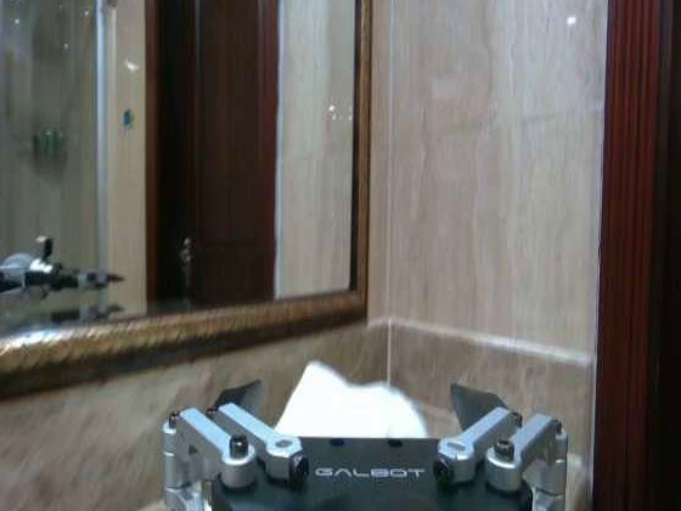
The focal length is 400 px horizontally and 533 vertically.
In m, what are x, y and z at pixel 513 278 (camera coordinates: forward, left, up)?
(0.676, -0.294, -0.029)

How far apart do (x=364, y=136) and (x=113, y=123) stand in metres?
1.53

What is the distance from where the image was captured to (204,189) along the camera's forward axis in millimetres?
1466

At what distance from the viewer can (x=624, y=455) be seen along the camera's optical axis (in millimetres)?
563

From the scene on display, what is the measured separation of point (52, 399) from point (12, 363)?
48mm

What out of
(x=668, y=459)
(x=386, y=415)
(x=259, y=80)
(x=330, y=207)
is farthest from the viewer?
(x=259, y=80)

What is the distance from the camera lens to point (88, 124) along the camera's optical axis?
1.90 metres

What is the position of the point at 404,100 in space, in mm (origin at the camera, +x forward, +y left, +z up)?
(825, -132, 241)

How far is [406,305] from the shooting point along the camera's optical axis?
2.654 ft

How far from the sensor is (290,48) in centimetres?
104.2

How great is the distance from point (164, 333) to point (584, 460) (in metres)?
0.61

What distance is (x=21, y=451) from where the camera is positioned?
0.37 meters

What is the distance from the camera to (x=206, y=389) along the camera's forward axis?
1.692 feet

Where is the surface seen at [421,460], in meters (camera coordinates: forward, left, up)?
(0.129, -0.026, -0.050)

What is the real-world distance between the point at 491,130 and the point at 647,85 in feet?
0.73

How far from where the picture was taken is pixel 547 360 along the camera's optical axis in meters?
0.63

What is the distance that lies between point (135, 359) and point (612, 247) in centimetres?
64.2

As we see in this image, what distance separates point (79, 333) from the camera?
401 millimetres

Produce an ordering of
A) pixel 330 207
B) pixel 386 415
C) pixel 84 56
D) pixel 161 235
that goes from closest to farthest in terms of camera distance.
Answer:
pixel 386 415 < pixel 330 207 < pixel 161 235 < pixel 84 56

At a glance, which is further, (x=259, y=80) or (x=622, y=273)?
(x=259, y=80)

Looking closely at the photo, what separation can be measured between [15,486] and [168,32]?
1484 mm

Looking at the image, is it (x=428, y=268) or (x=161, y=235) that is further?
(x=161, y=235)

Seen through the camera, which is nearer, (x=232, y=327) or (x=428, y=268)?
(x=232, y=327)
